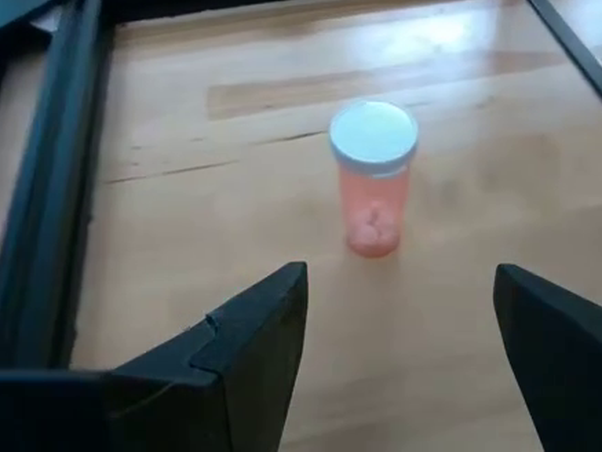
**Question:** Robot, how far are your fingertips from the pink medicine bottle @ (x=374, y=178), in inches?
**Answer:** 1.4

